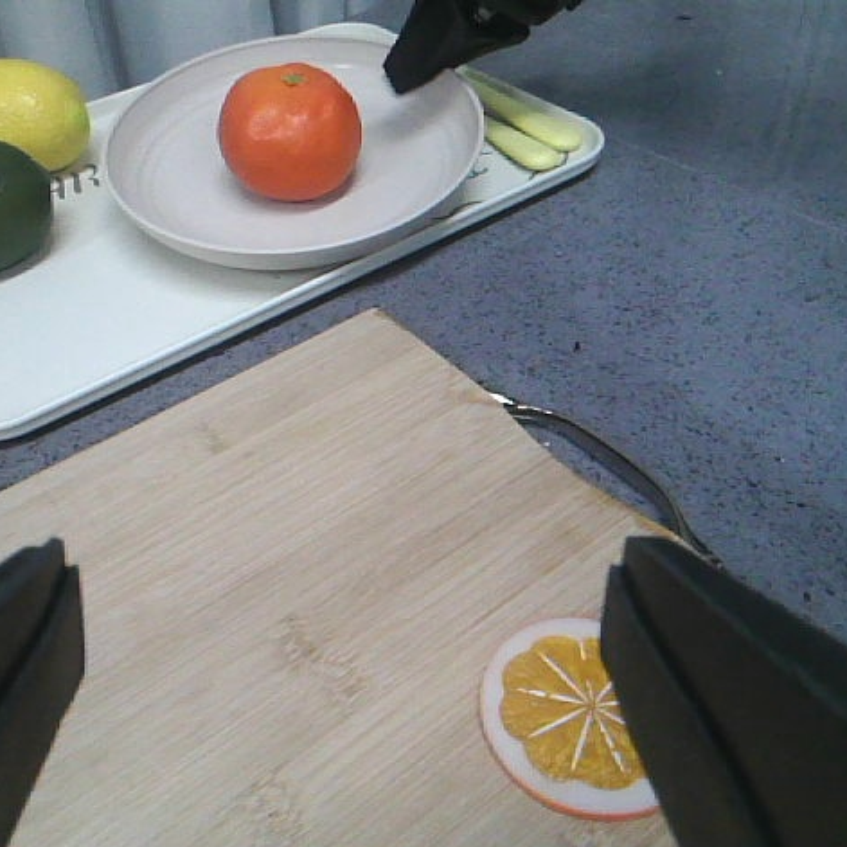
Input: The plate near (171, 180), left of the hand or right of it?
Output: left
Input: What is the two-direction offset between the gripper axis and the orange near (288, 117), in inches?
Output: 0.8 in to the left; 1.8 in up
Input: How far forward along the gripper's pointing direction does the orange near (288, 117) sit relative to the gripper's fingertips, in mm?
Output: approximately 356 mm
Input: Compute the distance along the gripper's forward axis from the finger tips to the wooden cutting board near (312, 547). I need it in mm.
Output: approximately 161 mm
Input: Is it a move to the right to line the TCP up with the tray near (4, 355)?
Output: no
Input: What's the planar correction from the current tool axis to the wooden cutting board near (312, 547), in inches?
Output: 0.3 in to the left; 3.1 in down
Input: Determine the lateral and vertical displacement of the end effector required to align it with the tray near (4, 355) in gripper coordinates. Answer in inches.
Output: 5.7 in to the left; 2.0 in down
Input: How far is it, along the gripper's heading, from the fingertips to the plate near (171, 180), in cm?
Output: approximately 42.1 cm
